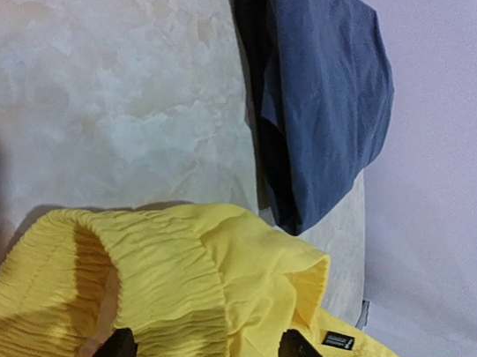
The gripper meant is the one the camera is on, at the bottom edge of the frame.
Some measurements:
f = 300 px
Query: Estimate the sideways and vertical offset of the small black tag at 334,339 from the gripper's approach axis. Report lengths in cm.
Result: right by 11.7 cm / down by 13.6 cm
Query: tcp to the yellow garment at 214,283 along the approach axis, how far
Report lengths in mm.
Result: 29 mm
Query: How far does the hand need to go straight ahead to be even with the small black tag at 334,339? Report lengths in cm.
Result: 9.4 cm
